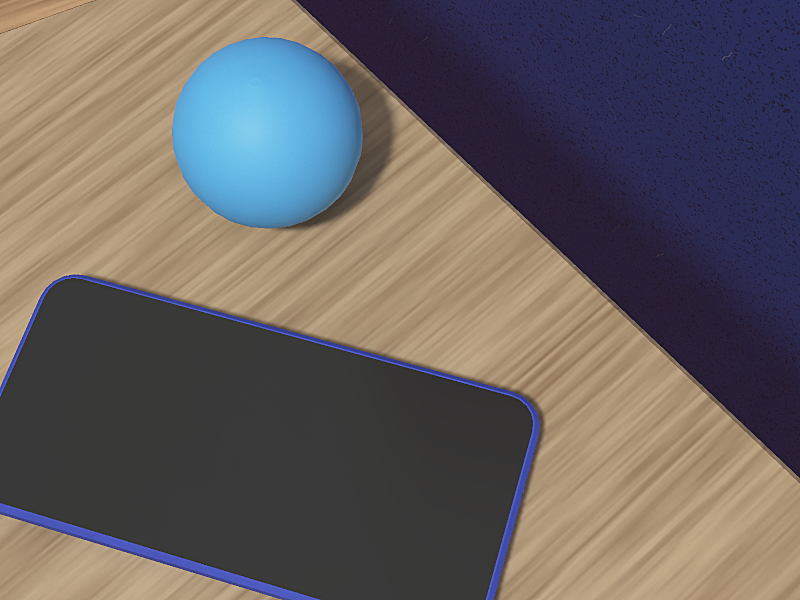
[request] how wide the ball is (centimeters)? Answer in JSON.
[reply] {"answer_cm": 5.5}
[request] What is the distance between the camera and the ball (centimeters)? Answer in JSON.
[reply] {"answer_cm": 37.3}
